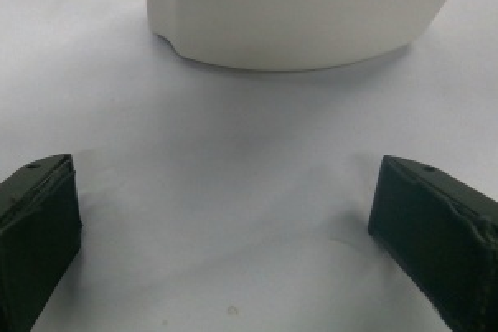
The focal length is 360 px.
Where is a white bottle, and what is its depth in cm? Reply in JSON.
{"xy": [276, 27], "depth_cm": 10.9}
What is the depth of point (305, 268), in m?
0.099
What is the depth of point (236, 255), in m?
0.100
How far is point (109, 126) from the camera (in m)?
0.116
